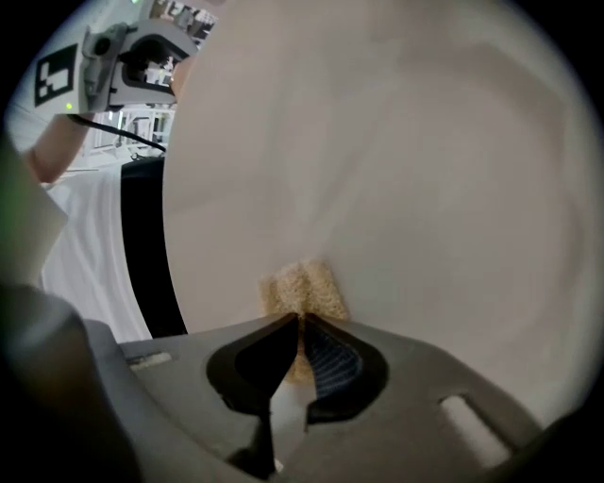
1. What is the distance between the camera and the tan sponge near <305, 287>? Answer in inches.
5 inches
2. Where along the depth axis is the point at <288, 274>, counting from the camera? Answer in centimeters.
12 centimeters
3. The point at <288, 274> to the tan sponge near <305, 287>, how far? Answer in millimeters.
18 millimeters
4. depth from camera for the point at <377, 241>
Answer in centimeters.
10 centimeters
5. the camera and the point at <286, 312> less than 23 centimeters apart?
Yes
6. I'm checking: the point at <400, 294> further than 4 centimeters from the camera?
Yes
